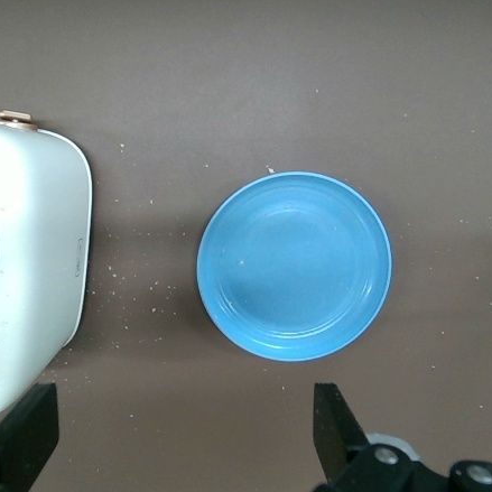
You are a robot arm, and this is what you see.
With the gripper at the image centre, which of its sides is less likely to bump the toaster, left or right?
Right

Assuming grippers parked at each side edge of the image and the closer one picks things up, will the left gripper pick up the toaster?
Yes

